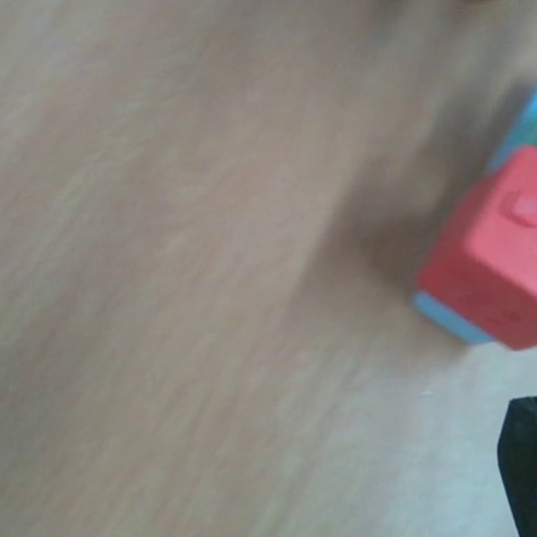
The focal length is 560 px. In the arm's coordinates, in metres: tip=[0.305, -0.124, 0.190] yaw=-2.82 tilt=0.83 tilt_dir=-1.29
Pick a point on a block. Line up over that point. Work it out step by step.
Block: at (534, 255)
Going straight down, the gripper lands at: (229, 439)
Offset right in the image ~ 0.115 m
Offset up in the image ~ 0.067 m
Image right, in the arm's axes = (cos(yaw), sin(yaw)) = (cos(-2.82), sin(-2.82)) = (-0.949, -0.316)
Image up, in the arm's axes = (-sin(yaw), cos(yaw)) = (0.316, -0.949)
Move = offset right * image right + offset up * image up = 0.115 * (-0.949, -0.316) + 0.067 * (0.316, -0.949) = (-0.088, -0.100) m
Target = tip + move = (0.305, -0.124) + (-0.088, -0.100) = (0.217, -0.224) m
Distance to move = sqrt((-0.088)**2 + (-0.100)**2) = 0.133 m
Lined up to begin with (within 0.02 m)? 0.133 >= 0.02, so no
